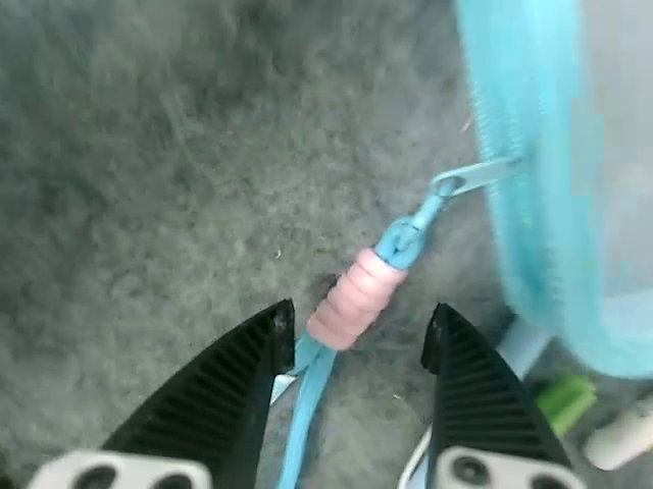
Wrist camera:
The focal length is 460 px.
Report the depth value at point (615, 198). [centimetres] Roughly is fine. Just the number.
14
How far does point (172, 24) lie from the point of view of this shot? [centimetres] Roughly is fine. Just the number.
12
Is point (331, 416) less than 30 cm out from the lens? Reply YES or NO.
YES.
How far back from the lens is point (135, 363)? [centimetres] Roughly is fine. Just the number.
15
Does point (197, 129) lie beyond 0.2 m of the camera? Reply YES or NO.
NO.
